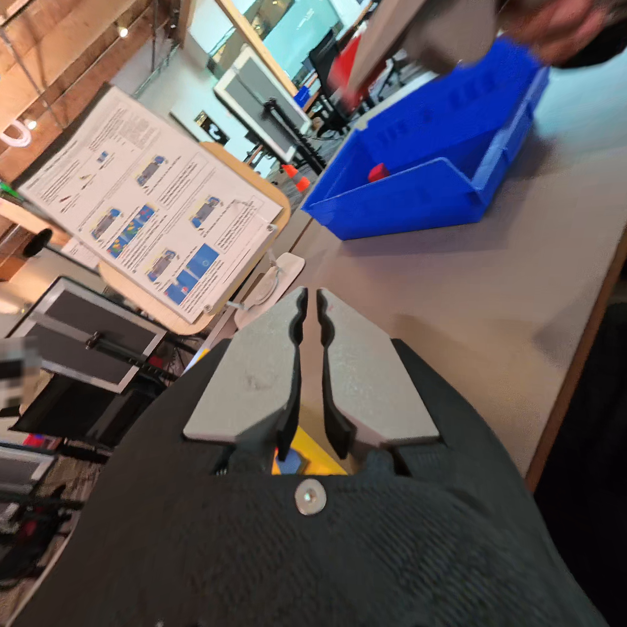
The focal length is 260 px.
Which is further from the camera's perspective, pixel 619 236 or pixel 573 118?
pixel 573 118

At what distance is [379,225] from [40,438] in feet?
9.674

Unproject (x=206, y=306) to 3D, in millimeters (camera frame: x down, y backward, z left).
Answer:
(-12, -489, 200)

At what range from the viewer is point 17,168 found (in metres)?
4.393

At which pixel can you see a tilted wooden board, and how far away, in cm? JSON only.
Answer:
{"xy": [260, 186], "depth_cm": 52.0}

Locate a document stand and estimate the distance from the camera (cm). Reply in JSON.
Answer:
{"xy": [285, 271], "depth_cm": 64.2}

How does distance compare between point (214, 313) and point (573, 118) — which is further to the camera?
point (214, 313)

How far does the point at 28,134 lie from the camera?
145.50 inches

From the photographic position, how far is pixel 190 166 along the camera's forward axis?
510 millimetres

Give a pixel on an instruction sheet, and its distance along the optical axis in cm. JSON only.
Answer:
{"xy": [146, 197], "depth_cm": 50.5}

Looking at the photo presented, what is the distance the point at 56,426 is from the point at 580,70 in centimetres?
262.3

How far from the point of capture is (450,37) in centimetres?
14.5

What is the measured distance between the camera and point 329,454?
0.935ft

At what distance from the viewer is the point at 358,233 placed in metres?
0.471

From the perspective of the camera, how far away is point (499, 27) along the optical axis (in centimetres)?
17.1

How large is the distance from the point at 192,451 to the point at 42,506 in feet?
3.835

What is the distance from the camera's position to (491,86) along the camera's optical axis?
13.84 inches

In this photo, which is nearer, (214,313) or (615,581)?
(615,581)

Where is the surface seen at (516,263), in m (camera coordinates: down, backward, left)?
(-0.049, -0.258, -0.199)

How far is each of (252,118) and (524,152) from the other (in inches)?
34.28
